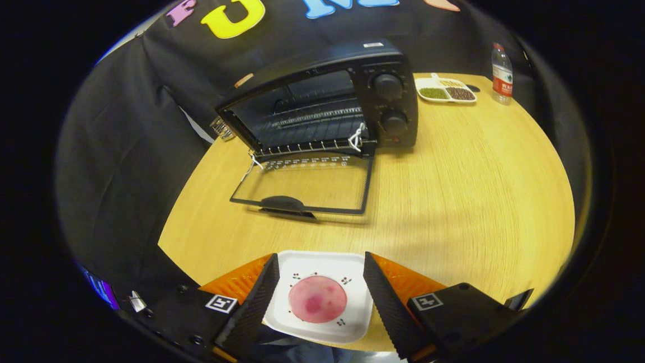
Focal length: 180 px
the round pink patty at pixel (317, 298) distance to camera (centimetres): 18.1
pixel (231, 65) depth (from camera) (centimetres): 55.0
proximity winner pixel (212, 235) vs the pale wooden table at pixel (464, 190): pale wooden table at pixel (464, 190)
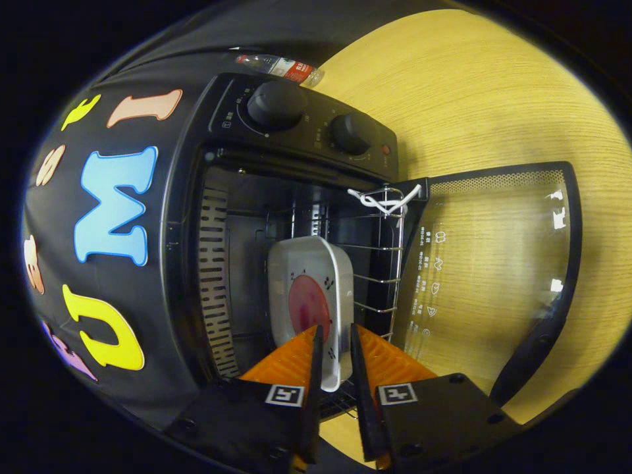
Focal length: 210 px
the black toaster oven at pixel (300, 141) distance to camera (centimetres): 12.4
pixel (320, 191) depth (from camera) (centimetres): 16.3
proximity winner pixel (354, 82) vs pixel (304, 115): pixel (304, 115)
